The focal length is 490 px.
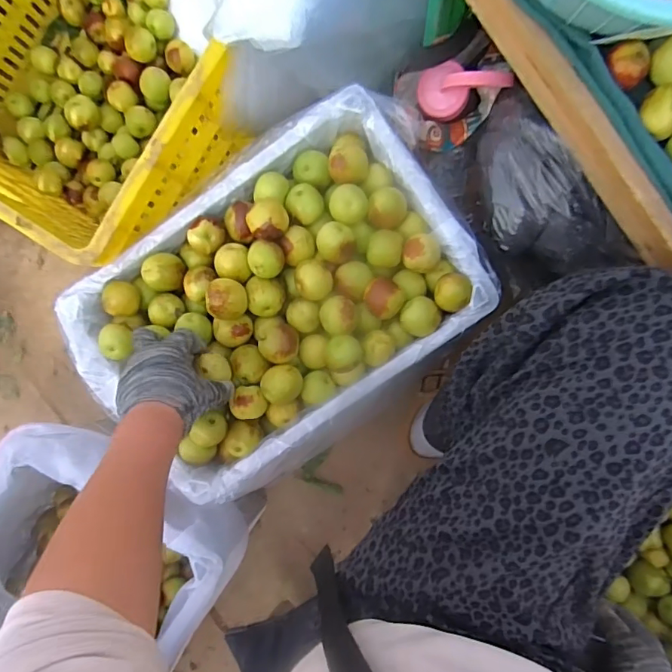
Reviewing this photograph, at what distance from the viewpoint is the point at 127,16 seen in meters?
0.780

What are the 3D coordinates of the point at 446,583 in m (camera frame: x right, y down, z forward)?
(0.087, 0.194, 0.355)

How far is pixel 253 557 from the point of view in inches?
30.55

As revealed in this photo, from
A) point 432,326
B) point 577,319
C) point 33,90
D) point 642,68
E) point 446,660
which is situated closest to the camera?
point 446,660

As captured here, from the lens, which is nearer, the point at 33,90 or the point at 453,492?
the point at 453,492

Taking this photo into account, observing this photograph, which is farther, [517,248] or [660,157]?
[517,248]

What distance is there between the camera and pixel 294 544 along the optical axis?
0.785 m

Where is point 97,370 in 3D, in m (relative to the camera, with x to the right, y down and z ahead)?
(-0.267, 0.044, 0.569)

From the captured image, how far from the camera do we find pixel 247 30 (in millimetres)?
527

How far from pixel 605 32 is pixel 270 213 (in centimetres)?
32.4

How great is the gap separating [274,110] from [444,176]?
0.235 meters

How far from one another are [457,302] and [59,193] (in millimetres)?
605

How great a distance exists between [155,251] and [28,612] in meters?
0.396

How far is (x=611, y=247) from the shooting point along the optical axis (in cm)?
51.6

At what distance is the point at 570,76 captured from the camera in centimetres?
40.4

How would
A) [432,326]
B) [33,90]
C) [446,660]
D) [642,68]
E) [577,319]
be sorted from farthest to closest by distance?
[33,90] > [432,326] > [642,68] > [577,319] > [446,660]

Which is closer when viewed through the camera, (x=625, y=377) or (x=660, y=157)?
(x=625, y=377)

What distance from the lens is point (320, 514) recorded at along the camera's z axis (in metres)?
0.788

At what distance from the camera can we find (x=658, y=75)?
0.390 m

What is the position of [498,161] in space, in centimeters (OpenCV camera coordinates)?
(18.3, -18.9, 56.0)

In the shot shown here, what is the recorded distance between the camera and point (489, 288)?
53.3 centimetres

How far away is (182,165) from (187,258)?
0.387 ft

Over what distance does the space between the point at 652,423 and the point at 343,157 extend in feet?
1.307
